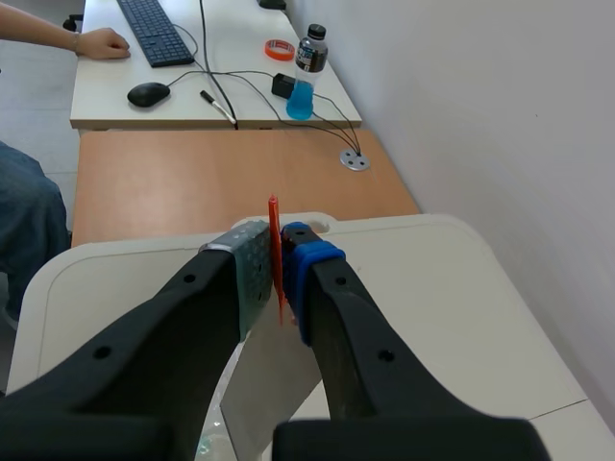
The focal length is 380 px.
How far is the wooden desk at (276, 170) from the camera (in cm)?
83.4
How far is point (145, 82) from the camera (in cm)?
91.4
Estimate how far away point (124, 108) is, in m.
0.840
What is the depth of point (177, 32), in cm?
105.6
